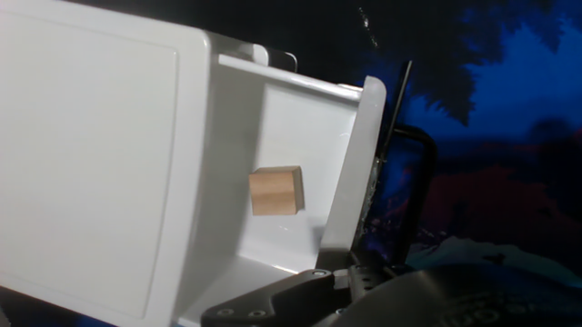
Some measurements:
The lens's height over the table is 15.2 inches.
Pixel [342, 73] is 0.0 inches above the table.
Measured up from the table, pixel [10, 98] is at 7.5 inches.
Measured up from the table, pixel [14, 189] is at 7.5 inches.
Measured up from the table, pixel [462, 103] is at 0.0 inches.
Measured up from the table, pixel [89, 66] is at 7.6 inches.
